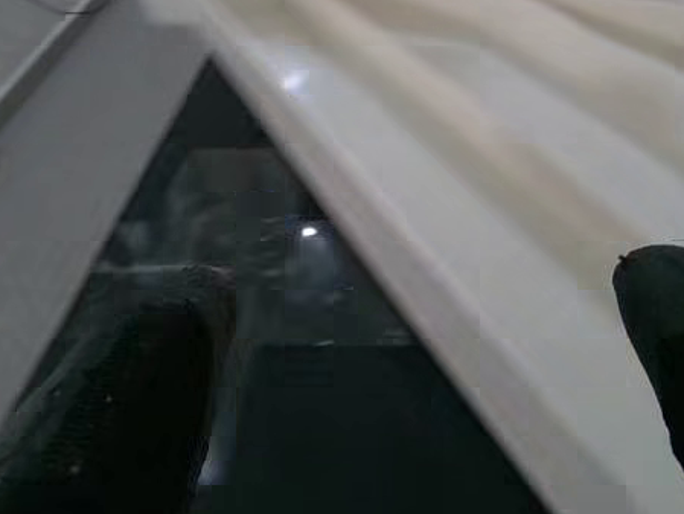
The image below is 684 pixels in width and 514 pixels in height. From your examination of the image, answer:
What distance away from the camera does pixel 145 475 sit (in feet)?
0.23

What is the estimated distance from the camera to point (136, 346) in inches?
2.93

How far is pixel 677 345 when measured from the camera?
7.9cm

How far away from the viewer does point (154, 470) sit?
72 millimetres

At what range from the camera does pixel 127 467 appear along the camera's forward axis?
6.8 cm

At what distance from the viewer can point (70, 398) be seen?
67 mm

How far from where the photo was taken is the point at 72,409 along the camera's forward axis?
66 millimetres

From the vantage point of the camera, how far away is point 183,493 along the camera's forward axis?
0.08 m

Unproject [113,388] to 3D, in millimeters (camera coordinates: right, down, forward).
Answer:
(-24, 14, 69)

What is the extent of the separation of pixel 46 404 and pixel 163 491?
0.055 ft

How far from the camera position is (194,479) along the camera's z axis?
85mm

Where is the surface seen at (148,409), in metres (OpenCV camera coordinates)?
(-0.021, 0.017, 0.072)

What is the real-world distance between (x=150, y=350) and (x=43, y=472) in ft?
0.06

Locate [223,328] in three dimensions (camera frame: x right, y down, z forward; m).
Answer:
(-0.017, 0.010, 0.093)
